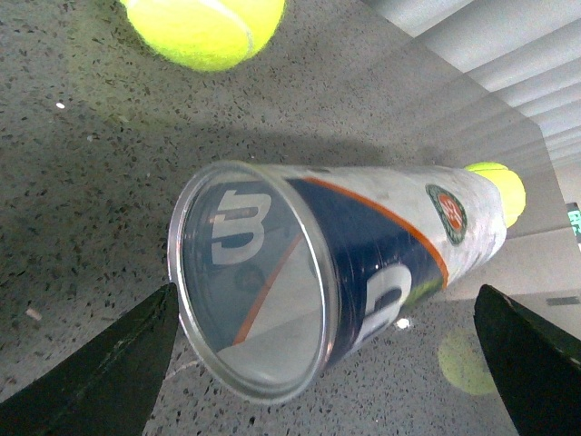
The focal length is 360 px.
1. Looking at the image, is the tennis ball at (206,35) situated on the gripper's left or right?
left
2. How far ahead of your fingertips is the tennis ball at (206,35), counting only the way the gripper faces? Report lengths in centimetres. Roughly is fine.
7
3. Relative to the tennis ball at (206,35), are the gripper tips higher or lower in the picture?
lower
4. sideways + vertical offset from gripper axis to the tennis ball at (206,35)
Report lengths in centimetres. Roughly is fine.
4 left / 6 up
